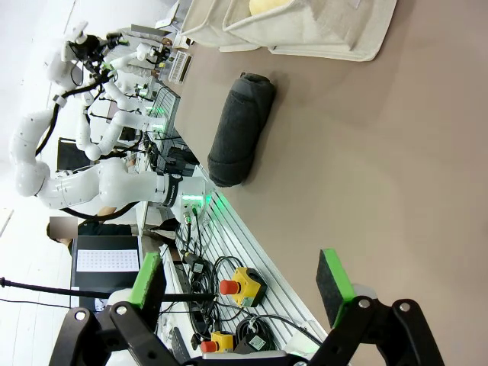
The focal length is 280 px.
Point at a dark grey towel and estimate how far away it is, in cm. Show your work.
Position in the image: (240, 128)
Endpoints: (221, 186), (258, 75)
Span in the image = sqrt((258 - 221)**2 + (186 - 75)**2) = 117 px
Actual span ~ 21.3 cm
Depth = focal length * actual span / span in the image = 280 * 21.3 / 117 = 51.0 cm
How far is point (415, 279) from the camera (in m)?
0.22
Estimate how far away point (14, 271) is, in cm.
229.4
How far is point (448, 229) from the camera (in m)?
0.20
